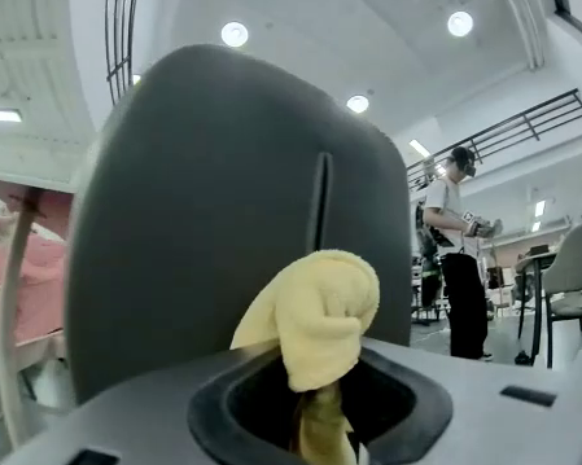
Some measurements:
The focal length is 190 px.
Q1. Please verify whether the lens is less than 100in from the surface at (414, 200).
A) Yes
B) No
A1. B

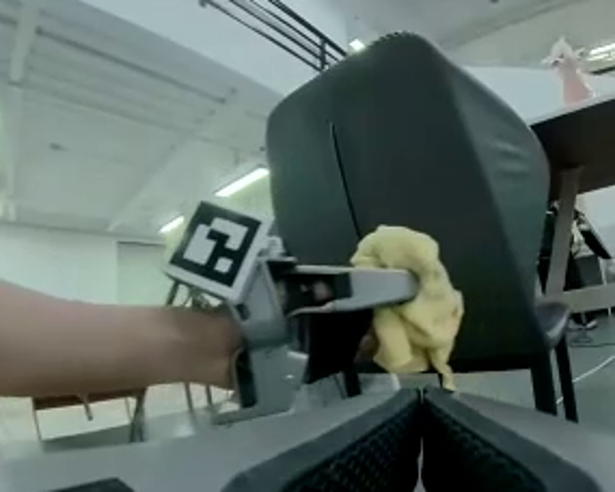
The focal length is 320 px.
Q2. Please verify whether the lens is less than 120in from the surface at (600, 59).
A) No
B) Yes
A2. A

